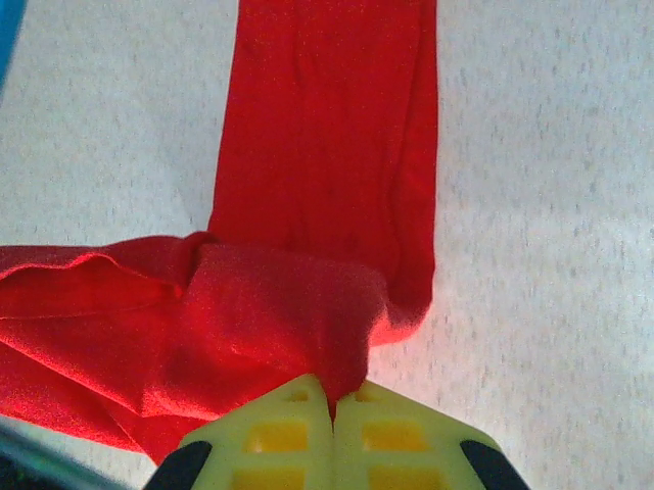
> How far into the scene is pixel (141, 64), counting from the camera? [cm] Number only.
46.9
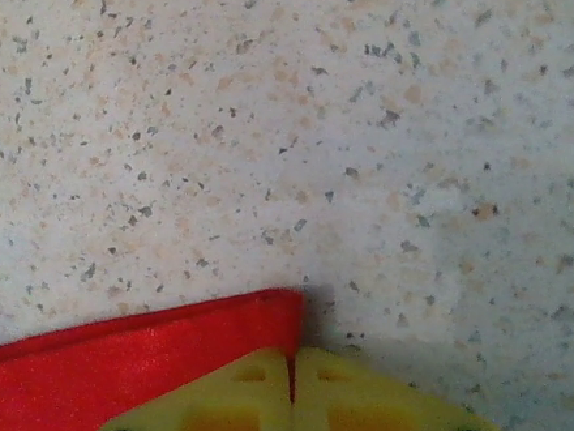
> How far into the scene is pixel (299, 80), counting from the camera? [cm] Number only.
10.1
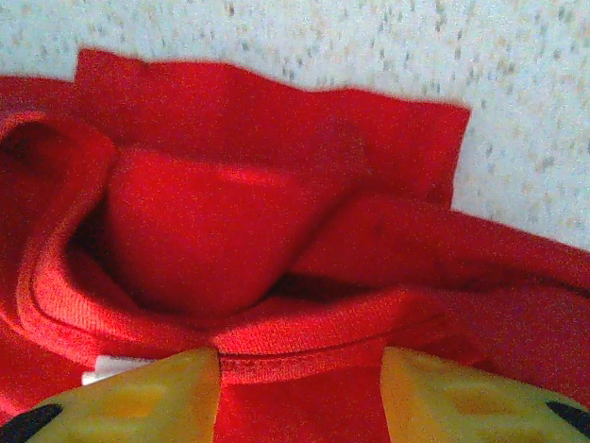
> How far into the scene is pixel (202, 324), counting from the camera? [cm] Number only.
9.4
